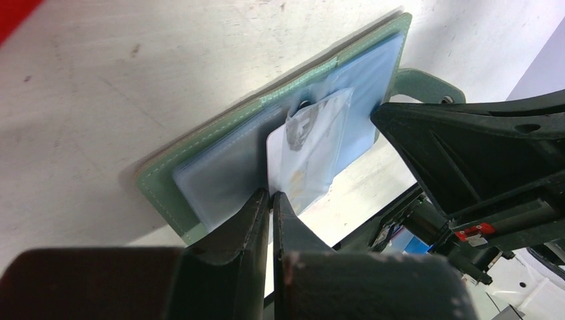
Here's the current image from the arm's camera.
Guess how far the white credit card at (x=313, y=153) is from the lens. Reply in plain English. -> Looking through the camera, the white credit card at (x=313, y=153) is about 6.5 inches away.
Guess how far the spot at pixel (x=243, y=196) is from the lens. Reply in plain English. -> Looking through the camera, the spot at pixel (x=243, y=196) is about 5.9 inches away.
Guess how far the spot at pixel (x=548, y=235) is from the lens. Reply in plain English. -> Looking through the camera, the spot at pixel (x=548, y=235) is about 5.5 inches away.
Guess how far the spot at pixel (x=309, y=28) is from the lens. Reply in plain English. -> Looking through the camera, the spot at pixel (x=309, y=28) is about 4.7 inches away.
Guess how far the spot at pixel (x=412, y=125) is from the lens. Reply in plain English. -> Looking through the camera, the spot at pixel (x=412, y=125) is about 6.9 inches away.
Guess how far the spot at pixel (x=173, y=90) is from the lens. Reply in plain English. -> Looking through the camera, the spot at pixel (x=173, y=90) is about 3.8 inches away.
